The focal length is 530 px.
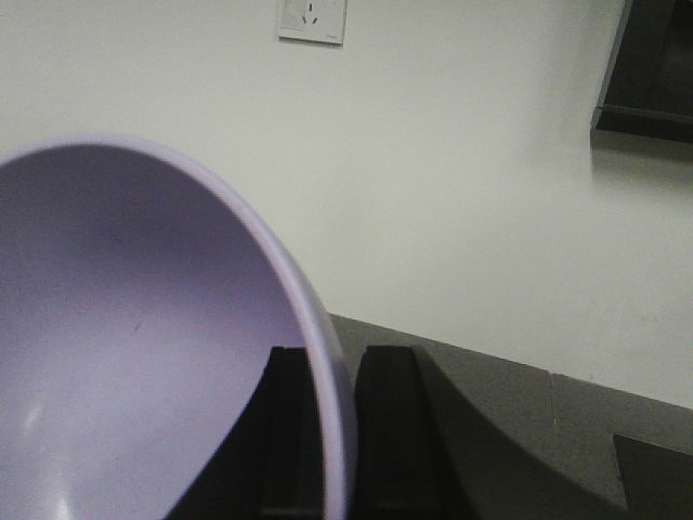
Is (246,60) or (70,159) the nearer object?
(70,159)

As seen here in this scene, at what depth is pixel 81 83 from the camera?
0.808 meters

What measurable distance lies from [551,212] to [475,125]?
0.458 feet

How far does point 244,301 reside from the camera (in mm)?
151

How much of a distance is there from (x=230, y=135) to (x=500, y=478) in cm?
73.4

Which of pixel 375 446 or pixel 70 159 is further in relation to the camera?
pixel 70 159

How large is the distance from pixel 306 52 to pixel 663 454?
2.016 ft

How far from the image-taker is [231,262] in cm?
14.6

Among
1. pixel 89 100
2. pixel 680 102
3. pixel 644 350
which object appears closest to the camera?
pixel 680 102

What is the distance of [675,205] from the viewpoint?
0.603 m

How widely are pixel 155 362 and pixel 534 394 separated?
1.909 ft

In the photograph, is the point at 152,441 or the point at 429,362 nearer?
the point at 429,362

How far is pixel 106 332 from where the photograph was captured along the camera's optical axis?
16.6cm

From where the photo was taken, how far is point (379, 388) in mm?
97

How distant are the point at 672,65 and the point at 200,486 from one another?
603 millimetres

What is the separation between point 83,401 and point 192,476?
0.135 ft

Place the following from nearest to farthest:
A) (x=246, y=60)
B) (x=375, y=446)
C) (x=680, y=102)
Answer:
(x=375, y=446) < (x=680, y=102) < (x=246, y=60)

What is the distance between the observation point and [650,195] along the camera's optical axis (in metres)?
0.608

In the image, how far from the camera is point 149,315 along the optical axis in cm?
16.5

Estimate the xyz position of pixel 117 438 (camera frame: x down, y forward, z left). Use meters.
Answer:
(0.058, 0.162, 0.068)

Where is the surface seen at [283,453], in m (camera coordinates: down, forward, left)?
(0.031, 0.079, 0.009)

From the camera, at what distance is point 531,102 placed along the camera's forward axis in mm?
620

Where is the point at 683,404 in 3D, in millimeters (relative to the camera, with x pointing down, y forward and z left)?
(198, 662, -414)
